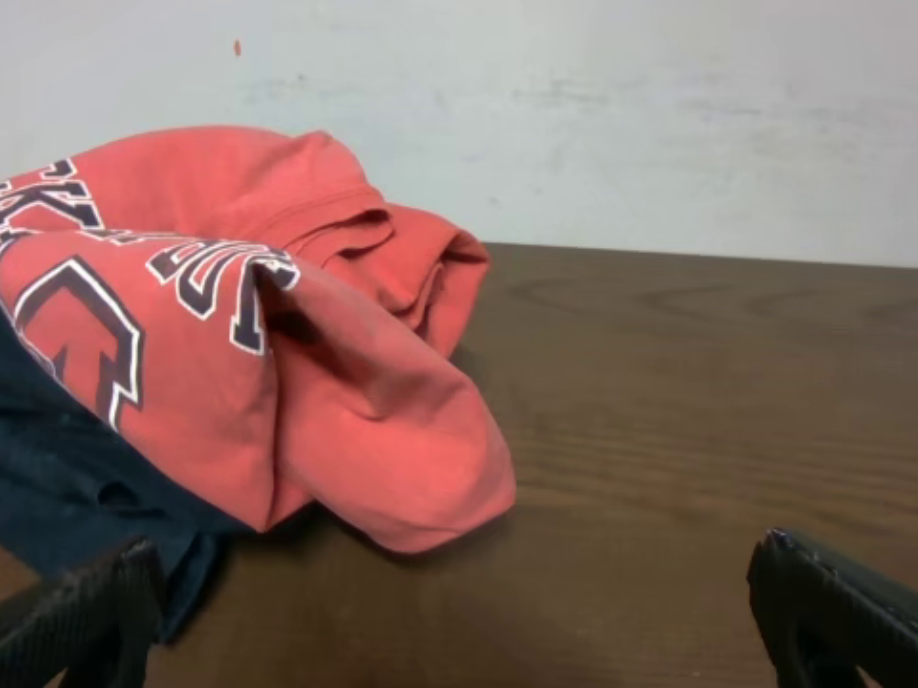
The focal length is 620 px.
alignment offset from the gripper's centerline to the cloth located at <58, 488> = left: 0.17 metres, down: 0.09 metres
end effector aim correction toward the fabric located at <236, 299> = left: 0.07 metres, up: 0.00 metres
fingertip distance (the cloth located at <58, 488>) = 0.23 metres
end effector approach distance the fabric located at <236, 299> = 0.11 metres
